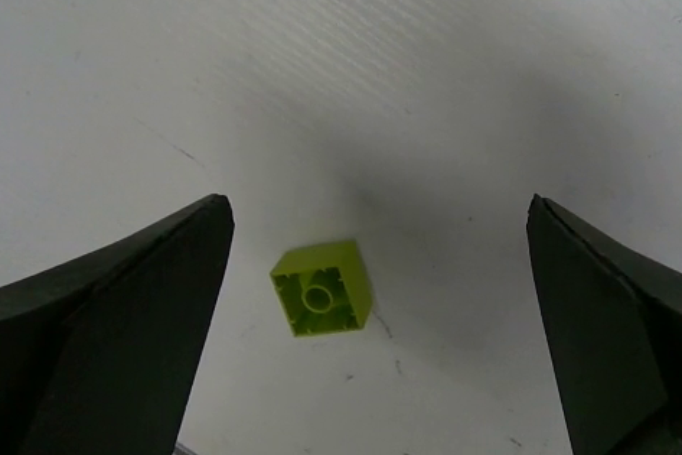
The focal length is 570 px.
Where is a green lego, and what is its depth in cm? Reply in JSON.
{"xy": [320, 280], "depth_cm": 22.9}
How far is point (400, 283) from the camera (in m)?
0.245
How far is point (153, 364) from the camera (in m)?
0.104
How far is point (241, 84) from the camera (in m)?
0.228
